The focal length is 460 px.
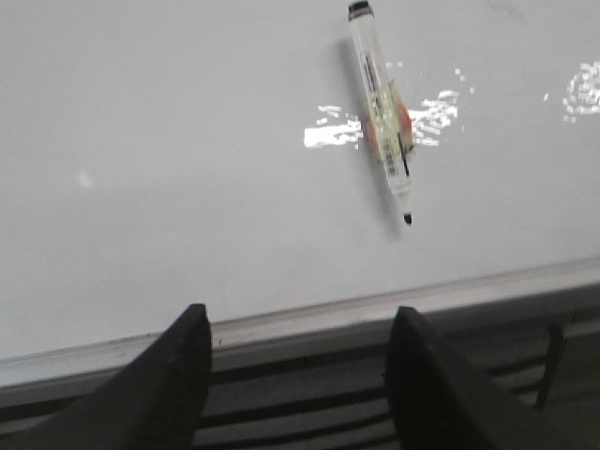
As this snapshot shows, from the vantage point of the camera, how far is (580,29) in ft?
1.013

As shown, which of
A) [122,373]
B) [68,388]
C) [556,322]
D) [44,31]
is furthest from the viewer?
[556,322]

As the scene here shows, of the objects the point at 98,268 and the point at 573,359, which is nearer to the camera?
the point at 98,268

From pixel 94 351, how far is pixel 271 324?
4.71 inches

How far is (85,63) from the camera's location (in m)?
0.298

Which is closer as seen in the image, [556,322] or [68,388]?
[68,388]

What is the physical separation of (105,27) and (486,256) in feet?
0.963

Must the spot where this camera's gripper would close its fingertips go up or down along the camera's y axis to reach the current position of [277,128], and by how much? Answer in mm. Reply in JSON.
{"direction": "up", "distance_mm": 84}

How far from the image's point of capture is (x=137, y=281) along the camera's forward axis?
1.022ft

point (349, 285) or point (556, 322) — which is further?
point (556, 322)

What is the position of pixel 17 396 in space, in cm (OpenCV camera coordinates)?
(-19.3, 13.0, 31.8)

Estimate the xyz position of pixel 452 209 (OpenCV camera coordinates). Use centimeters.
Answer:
(10.4, 0.2, 31.7)

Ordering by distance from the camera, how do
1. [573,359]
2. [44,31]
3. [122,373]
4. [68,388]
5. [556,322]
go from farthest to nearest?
[573,359]
[556,322]
[68,388]
[44,31]
[122,373]

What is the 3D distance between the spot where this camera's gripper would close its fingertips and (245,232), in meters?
0.199

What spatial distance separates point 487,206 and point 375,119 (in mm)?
102

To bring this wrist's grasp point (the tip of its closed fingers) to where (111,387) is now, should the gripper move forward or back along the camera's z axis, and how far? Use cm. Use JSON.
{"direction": "back", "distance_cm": 4.1}

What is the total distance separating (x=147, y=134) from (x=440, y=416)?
0.268m

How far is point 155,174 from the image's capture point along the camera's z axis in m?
0.306

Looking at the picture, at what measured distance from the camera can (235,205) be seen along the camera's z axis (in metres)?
0.310

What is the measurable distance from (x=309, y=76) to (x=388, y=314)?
170mm

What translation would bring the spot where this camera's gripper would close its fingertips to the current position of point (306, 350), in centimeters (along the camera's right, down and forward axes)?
(0.4, 7.0, 21.6)

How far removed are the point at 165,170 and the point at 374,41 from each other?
0.155 metres

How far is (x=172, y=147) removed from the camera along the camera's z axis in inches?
11.99

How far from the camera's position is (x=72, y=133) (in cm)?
30.1

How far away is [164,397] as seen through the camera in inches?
3.07

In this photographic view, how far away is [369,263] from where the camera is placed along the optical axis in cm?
31.8

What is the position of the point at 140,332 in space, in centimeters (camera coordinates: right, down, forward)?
(-10.9, 8.5, 31.5)
